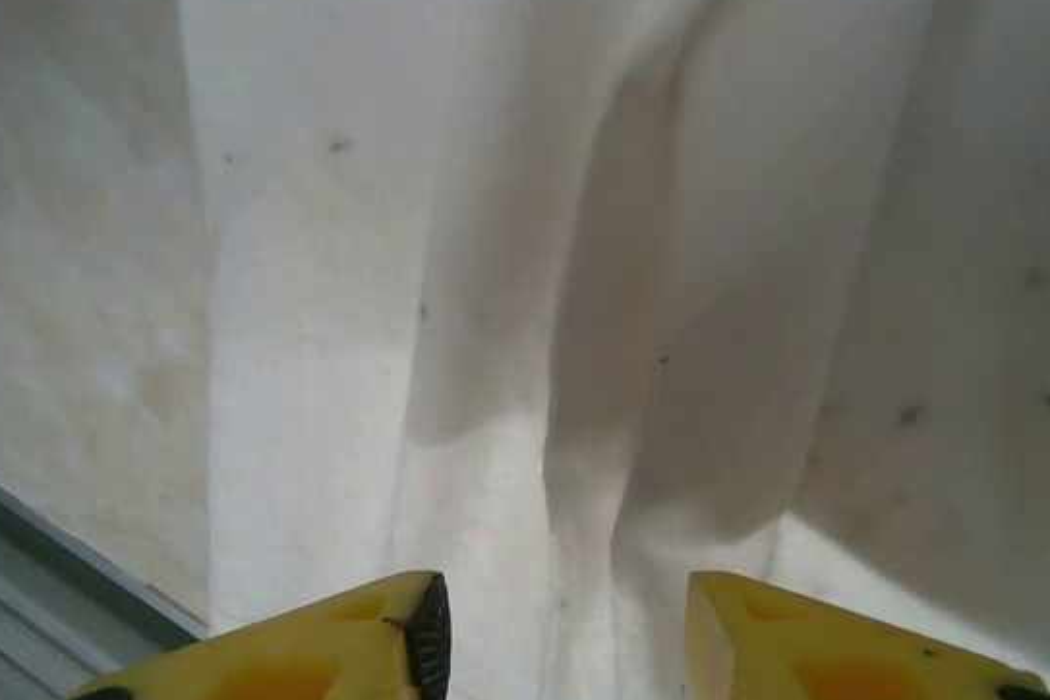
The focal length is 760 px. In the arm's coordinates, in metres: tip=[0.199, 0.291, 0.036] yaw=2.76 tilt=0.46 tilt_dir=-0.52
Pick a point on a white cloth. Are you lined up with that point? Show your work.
White cloth: pixel (581, 140)
Where the gripper would land: (638, 499)
Offset right in the picture ~ -0.010 m
Offset up in the picture ~ 0.052 m
Picture right, in the arm's axes = (cos(yaw), sin(yaw)) = (cos(2.76), sin(2.76)) = (-0.928, 0.372)
Picture up, in the arm's axes = (-sin(yaw), cos(yaw)) = (-0.372, -0.928)
Move = offset right * picture right + offset up * picture up = -0.010 * (-0.928, 0.372) + 0.052 * (-0.372, -0.928) = (-0.010, -0.052) m
Goal = tip + move = (0.199, 0.291) + (-0.010, -0.052) = (0.189, 0.239) m
Distance to move = sqrt((-0.010)**2 + (-0.052)**2) = 0.053 m
Lined up (within 0.02 m)? 0.053 >= 0.02, so no
